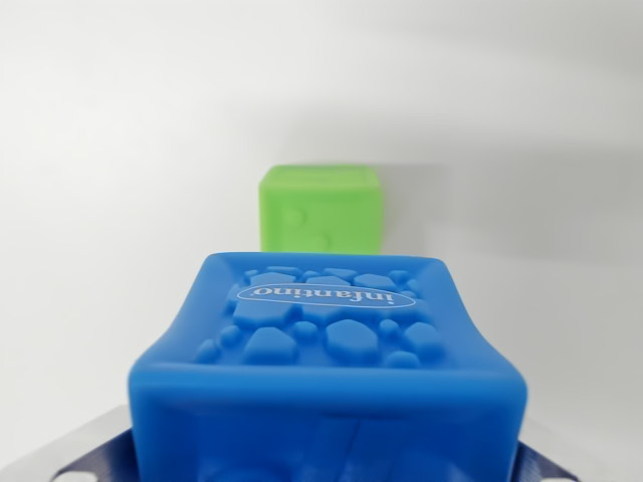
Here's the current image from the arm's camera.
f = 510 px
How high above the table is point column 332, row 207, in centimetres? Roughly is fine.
5 cm
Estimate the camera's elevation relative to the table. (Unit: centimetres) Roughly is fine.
27 cm
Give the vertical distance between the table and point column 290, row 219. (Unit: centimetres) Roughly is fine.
5 cm
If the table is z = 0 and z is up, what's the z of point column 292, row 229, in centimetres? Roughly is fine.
5 cm
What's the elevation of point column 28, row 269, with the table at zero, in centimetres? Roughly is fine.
0 cm
